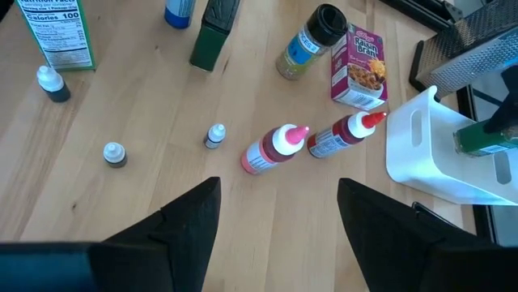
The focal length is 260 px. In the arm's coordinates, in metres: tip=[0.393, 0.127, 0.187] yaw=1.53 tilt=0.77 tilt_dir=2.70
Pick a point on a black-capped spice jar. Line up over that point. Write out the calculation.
Black-capped spice jar: at (305, 45)
Going straight down, the gripper lands at: (202, 218)
Offset right in the picture ≈ 0.100 m
Offset up in the picture ≈ 0.204 m
Picture right, in the arm's axes = (cos(yaw), sin(yaw)) = (cos(1.53), sin(1.53)) = (0.041, 0.999)
Picture up, in the arm's axes = (-sin(yaw), cos(yaw)) = (-0.999, 0.041)
Move = offset right · picture right + offset up · picture up = 0.100 · (0.041, 0.999) + 0.204 · (-0.999, 0.041) = (-0.200, 0.108) m
Target = tip + move = (0.393, 0.127) + (-0.200, 0.108) = (0.193, 0.235) m
Distance to move = √((-0.200)² + 0.108²) = 0.227 m
Already lined up (within 0.02 m)? 0.227 ≥ 0.02, so no
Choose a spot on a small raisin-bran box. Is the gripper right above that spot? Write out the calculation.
Small raisin-bran box: at (358, 67)
Going straight down, the gripper lands at: (202, 218)
Offset right in the picture ≈ 0.209 m
Offset up in the picture ≈ 0.219 m
Picture right, in the arm's axes = (cos(yaw), sin(yaw)) = (cos(1.53), sin(1.53)) = (0.041, 0.999)
Picture up, in the arm's axes = (-sin(yaw), cos(yaw)) = (-0.999, 0.041)
Move = offset right · picture right + offset up · picture up = 0.209 · (0.041, 0.999) + 0.219 · (-0.999, 0.041) = (-0.210, 0.218) m
Target = tip + move = (0.393, 0.127) + (-0.210, 0.218) = (0.183, 0.345) m
Distance to move = √((-0.210)² + 0.218²) = 0.303 m
Lined up (within 0.02 m)? 0.303 ≥ 0.02, so no
